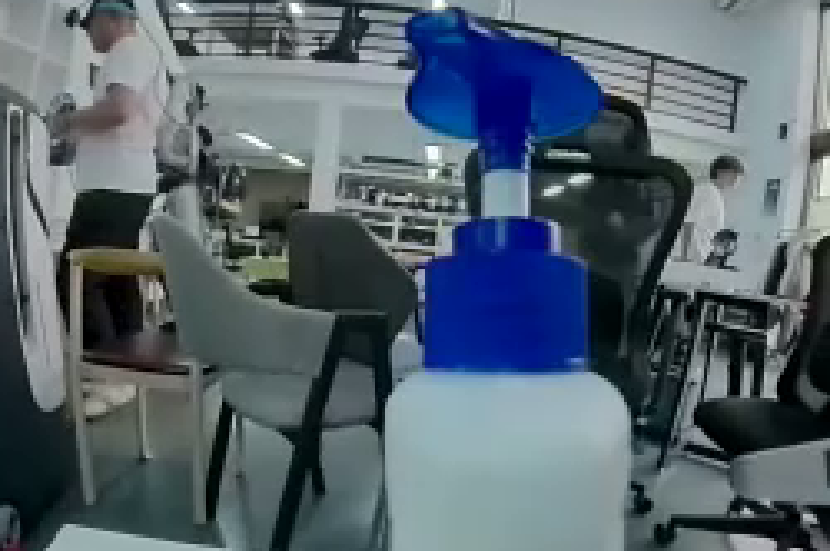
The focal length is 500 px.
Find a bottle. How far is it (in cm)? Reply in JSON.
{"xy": [509, 446], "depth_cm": 8.2}
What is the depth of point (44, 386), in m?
1.017
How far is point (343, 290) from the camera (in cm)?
120.0
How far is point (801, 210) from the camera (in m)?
4.832
